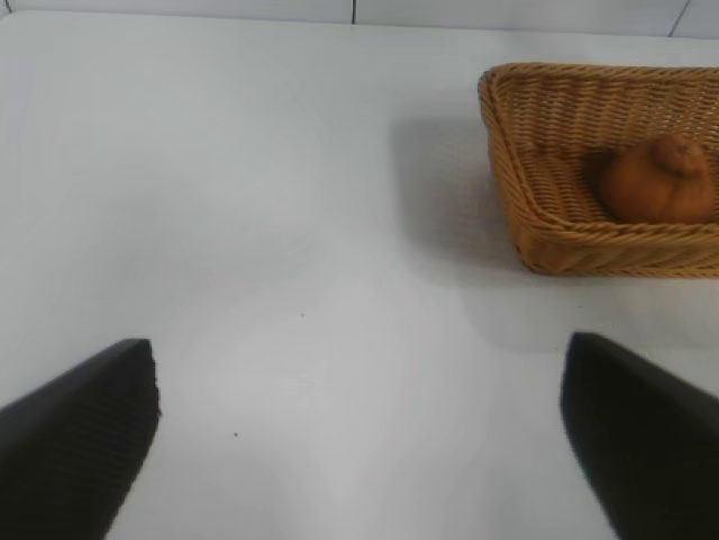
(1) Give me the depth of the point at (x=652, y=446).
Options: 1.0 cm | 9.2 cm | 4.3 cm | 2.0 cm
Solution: 9.2 cm
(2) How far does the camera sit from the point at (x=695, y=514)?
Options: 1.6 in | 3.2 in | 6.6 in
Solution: 3.2 in
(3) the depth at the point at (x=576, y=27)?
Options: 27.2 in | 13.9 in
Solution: 27.2 in
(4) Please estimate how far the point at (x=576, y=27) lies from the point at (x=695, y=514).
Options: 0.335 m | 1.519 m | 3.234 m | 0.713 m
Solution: 0.713 m
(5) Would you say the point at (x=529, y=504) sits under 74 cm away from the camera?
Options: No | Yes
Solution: Yes
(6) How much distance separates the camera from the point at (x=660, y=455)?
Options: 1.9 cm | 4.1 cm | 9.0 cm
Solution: 9.0 cm
